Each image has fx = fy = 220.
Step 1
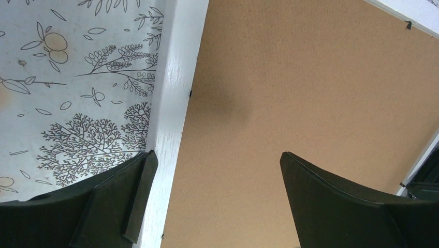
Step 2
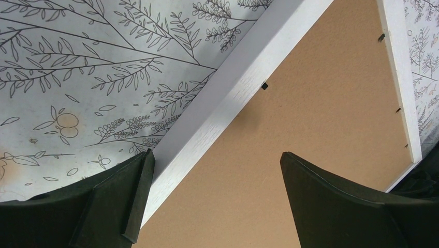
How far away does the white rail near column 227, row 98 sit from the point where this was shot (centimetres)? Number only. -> 14.1
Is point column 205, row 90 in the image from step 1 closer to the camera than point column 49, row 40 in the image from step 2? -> No.
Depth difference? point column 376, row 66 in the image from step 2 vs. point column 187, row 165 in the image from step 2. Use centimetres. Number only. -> 5.4
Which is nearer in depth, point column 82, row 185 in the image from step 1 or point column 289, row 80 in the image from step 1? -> point column 82, row 185 in the image from step 1
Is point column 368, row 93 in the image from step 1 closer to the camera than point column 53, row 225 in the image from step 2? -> No.
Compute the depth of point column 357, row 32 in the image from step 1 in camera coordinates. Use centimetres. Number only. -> 19.4
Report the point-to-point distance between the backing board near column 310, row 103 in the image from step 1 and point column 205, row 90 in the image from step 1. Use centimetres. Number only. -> 10.6
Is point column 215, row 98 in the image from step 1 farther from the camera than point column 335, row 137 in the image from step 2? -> No.
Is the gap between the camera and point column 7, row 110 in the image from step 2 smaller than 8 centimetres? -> No.
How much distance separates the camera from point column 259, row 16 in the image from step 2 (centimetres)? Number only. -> 14.5
